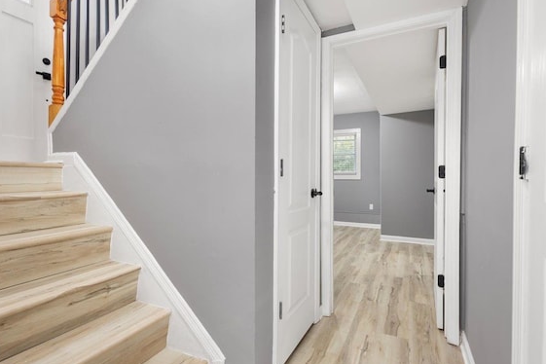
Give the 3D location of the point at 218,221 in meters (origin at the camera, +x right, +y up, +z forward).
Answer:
(-0.25, -0.18, 1.30)

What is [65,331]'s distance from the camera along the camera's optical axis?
1.17m

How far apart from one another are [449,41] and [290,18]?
103 cm

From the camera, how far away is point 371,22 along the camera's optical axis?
6.47 ft

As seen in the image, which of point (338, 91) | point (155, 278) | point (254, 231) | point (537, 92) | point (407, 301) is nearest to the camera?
point (537, 92)

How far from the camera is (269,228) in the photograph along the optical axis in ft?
4.46

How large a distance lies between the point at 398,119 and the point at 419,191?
1285mm

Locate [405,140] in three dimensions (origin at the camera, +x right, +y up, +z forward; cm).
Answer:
(228, 71, 487)

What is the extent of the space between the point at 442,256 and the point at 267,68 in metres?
1.66

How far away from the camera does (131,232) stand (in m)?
1.54

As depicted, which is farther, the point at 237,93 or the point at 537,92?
the point at 237,93

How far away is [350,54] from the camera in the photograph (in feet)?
8.43

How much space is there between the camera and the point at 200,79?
1346mm

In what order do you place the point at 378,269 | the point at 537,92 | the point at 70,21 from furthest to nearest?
the point at 378,269 > the point at 70,21 > the point at 537,92

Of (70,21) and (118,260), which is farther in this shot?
(70,21)

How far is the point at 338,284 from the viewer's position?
2.84m

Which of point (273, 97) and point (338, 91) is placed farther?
point (338, 91)

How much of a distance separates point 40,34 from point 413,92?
13.3ft

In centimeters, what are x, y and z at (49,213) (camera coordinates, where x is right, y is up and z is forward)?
(-117, -17, 149)

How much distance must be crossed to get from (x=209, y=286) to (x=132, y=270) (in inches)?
16.8

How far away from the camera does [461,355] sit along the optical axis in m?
1.68

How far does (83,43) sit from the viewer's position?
6.59ft

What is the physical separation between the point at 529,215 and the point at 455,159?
105cm
